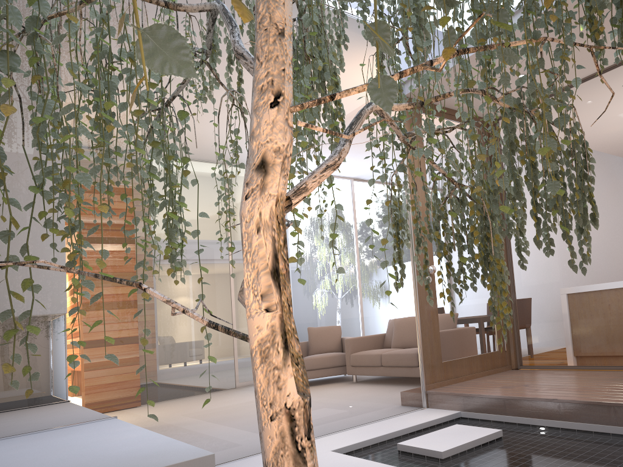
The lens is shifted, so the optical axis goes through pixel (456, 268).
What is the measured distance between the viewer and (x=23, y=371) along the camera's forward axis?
1284mm

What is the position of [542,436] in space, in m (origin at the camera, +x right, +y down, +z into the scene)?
(0.54, 1.01, 3.07)

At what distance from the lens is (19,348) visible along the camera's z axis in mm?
2440

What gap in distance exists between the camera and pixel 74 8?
4.25 feet

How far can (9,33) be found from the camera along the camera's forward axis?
100 cm

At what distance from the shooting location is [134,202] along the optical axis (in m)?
2.85

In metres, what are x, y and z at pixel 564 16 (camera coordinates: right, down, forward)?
(0.32, -0.77, 1.57)

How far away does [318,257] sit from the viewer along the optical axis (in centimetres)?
360

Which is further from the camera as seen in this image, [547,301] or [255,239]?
[547,301]

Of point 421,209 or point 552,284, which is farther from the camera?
point 552,284

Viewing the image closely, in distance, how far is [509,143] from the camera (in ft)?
5.07

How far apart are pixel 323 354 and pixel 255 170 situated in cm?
276

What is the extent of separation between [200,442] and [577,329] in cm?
295

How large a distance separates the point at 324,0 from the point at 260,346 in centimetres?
152

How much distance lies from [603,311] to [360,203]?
85.3 inches

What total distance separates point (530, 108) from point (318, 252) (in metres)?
2.40

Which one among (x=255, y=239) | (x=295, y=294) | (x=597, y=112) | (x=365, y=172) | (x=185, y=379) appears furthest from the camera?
(x=597, y=112)

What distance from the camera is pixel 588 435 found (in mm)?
2986

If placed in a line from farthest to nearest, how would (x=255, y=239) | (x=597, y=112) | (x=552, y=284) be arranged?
1. (x=552, y=284)
2. (x=597, y=112)
3. (x=255, y=239)

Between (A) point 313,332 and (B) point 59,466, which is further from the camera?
(A) point 313,332

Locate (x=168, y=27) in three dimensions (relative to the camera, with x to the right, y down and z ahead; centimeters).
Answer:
(-25, -21, 44)

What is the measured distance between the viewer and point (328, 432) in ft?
11.4

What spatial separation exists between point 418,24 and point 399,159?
8.26 feet
